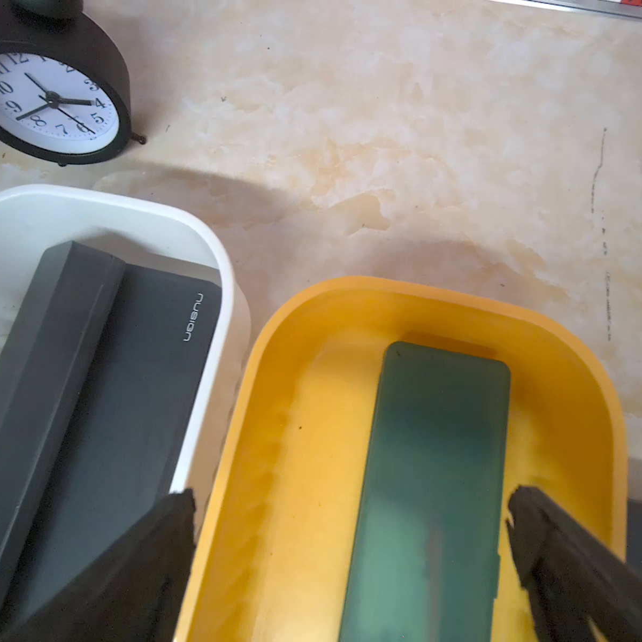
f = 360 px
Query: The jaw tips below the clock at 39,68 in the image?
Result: yes
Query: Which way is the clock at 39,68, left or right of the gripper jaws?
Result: left
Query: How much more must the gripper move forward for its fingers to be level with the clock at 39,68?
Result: 18.6 centimeters
